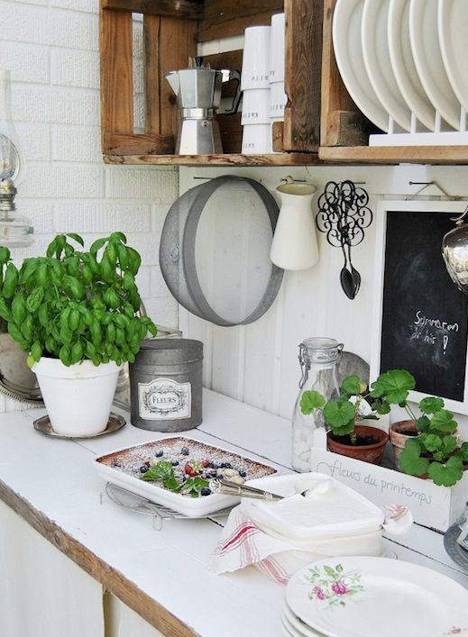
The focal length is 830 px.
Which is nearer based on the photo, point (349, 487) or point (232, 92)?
point (349, 487)

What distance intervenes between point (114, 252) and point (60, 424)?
0.36 metres

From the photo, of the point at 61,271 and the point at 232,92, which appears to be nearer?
the point at 61,271

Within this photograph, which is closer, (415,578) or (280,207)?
(415,578)

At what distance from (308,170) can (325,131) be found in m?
0.47

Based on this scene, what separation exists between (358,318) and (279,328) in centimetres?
26

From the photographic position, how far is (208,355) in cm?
205

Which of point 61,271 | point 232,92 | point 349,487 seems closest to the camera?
point 349,487

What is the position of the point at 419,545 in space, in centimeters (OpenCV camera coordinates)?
(27, 33, 119)

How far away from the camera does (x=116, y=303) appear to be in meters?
1.56

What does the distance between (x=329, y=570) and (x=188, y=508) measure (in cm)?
30

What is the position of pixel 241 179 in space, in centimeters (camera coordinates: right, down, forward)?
(2, -30, 180)

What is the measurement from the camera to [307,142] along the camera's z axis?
1310mm

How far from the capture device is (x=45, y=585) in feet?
4.49

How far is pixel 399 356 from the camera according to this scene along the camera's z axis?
151cm

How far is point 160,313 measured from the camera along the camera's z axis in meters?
2.07

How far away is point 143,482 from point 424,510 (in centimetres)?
44

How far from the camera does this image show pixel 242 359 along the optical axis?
6.38 feet

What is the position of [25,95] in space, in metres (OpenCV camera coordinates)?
(-0.44, -0.47, 1.78)

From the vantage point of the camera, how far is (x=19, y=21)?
1.74 metres

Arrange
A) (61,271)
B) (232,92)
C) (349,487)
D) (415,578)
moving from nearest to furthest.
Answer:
(415,578), (349,487), (61,271), (232,92)

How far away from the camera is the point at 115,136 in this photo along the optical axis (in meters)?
1.85

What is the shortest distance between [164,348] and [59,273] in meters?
0.29
